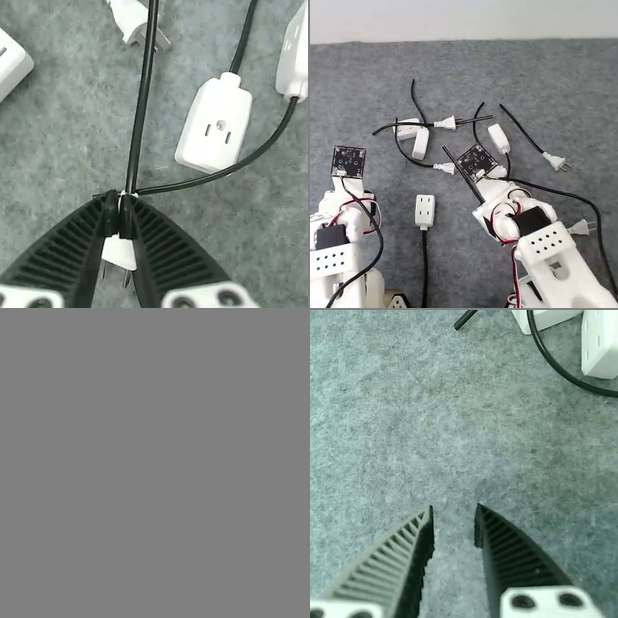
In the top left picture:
Compute the depth of the white outlet socket at x=213, y=131 in camera coordinates. Report lengths in centimeters. Return JSON.
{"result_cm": 15.5}
Planning a pinch grasp on the white outlet socket at x=213, y=131: how wide is it (centimeters)? Return JSON.
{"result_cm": 3.2}
How much is the distance from the white outlet socket at x=213, y=131 to the white two-prong plug at x=118, y=252 (centimeters)? Return JSON.
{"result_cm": 7.8}
Looking at this picture, how long is the white outlet socket at x=213, y=131 (centimeters)? Return JSON.
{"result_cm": 5.6}
